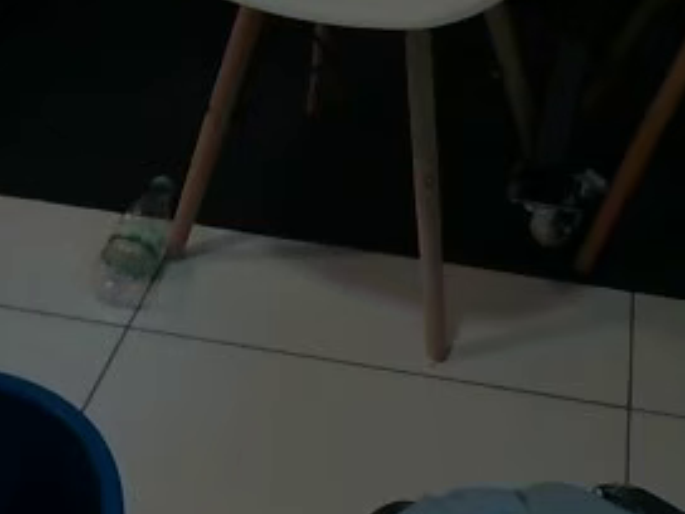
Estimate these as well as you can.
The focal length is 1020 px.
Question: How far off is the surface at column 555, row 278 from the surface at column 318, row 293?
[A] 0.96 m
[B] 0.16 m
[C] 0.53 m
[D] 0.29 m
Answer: D

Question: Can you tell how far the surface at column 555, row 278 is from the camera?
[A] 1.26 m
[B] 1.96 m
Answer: A

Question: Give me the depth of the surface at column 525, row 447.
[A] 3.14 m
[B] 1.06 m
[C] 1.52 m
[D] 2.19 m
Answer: B

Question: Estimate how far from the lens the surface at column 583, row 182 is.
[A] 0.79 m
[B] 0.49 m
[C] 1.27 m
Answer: C

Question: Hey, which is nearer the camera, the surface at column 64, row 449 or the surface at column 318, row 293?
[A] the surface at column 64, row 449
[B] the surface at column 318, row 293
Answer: A

